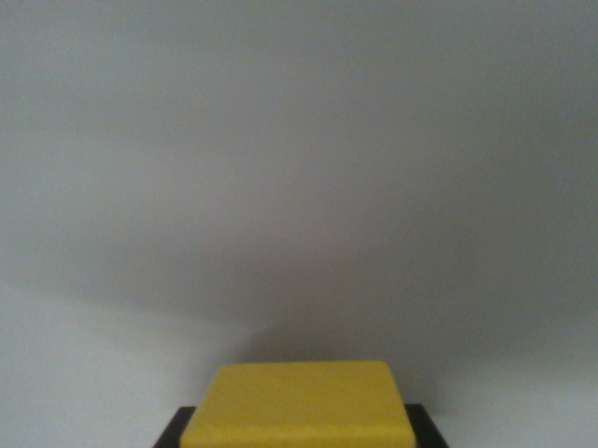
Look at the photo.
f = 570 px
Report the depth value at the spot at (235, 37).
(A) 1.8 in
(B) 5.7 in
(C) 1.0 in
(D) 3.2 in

(B) 5.7 in

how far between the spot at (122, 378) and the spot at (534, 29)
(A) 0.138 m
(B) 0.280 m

(A) 0.138 m

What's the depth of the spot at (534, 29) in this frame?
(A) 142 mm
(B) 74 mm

(A) 142 mm

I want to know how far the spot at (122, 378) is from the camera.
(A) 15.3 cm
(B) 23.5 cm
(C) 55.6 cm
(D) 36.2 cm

(A) 15.3 cm

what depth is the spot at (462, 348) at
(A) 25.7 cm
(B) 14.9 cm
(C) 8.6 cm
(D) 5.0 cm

(B) 14.9 cm

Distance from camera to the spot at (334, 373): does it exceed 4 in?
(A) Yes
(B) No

(A) Yes

